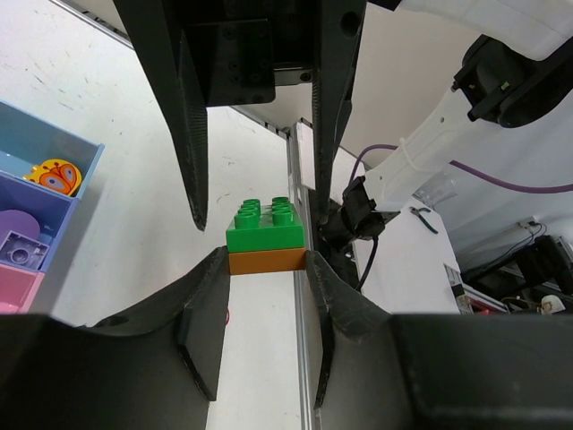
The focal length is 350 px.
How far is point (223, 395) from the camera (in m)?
0.388
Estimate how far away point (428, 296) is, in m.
0.801
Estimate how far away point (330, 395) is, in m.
0.069
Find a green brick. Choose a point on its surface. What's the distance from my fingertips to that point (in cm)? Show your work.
Where the fingertips would meet: at (267, 258), depth ≈ 14.9 cm
Green brick: at (260, 227), depth ≈ 14.2 cm
Ahead = object depth - fingertip depth = 14.2 - 14.9 = -0.7 cm
Right of the fingertips ≈ -0.3 cm
Down from the fingertips ≈ -1.3 cm
Straight-line distance = √(ahead² + right² + down²) = √((-0.7)² + (-0.3)² + (-1.3)²) = 1.5 cm
